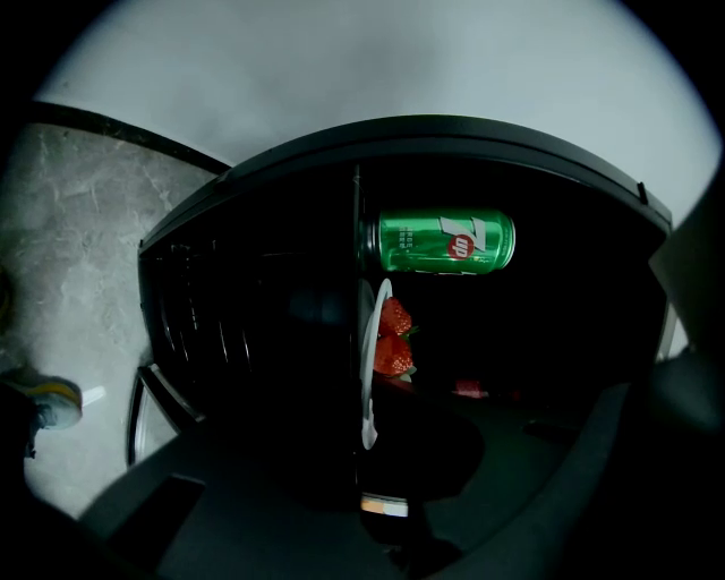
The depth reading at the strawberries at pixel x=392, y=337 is 13.3cm.
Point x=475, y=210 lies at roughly 10.9cm from the camera.
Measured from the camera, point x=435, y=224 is 11.5cm away.
